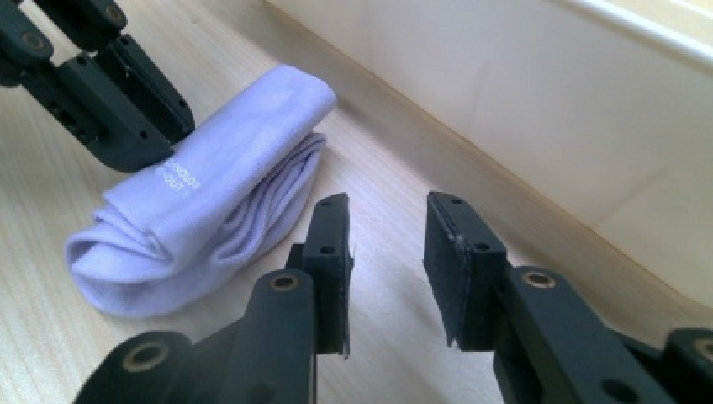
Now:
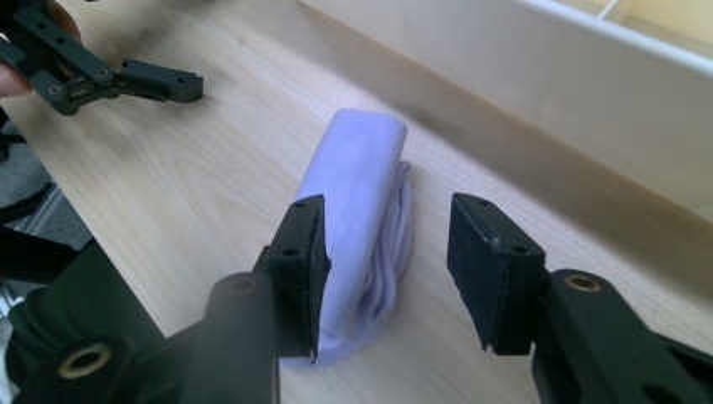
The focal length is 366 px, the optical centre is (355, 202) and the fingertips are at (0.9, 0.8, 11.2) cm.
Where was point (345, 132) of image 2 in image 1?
[275, 83]
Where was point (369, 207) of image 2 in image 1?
[267, 145]
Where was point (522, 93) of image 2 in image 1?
[455, 90]
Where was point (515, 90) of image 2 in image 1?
[449, 87]
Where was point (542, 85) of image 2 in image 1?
[478, 72]
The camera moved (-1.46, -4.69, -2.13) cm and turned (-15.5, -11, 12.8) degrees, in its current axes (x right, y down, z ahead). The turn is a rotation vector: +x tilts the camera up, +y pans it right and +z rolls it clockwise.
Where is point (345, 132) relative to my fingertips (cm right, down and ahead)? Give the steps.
Match in image 1: (275, 83)
Lens distortion: small
With the camera's turn undone = (275, 83) rotated by (15.5, 11, -12.8) degrees = (302, -17)
Parallax in y = -17 − 132 = -149 px
Pixels from centre = -17 − 202 = -219 px
Depth = (focal length × move down − pixels from centre × move ahead) / parallax = (366 × (-4.69) − (-219) × (-2.13)) / (-149) = (-1716.54 − 466.47) / (-149) = -2183.01 / (-149) = 14.7 cm
Right of the camera = (x − centre x) × depth / focal length = (345 − 355) × 14.7 / 366 = -0.4 cm
Down from the camera = (y − centre y) × depth / focal length = (132 − 202) × 14.7 / 366 = -2.8 cm
Offset = (right, down, depth) − fingertips = (-0.4, -2.8, 14.7) − (0.9, 0.8, 11.2) = (-1.3, -3.6, 3.5) cm
Would closing now pinch that exact spot? no
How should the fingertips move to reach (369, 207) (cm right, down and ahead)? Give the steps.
Match in image 1: (267, 145)
Lens distortion: small
With the camera's turn undone = (267, 145) rotated by (15.5, 11, -12.8) degrees = (313, 55)
Parallax in y = 55 − 207 = -152 px
Pixels from centre = 55 − 202 = -147 px
Depth = (focal length × move down − pixels from centre × move ahead) / parallax = (366 × (-4.69) − (-147) × (-2.13)) / (-152) = (-1716.54 − 313.11) / (-152) = -2029.65 / (-152) = 13.4 cm
Right of the camera = (x − centre x) × depth / focal length = (369 − 355) × 13.4 / 366 = 0.5 cm
Down from the camera = (y − centre y) × depth / focal length = (207 − 202) × 13.4 / 366 = 0.2 cm
Offset = (right, down, depth) − fingertips = (0.5, 0.2, 13.4) − (0.9, 0.8, 11.2) = (-0.4, -0.6, 2.2) cm
Would closing now pinch that exact spot? no
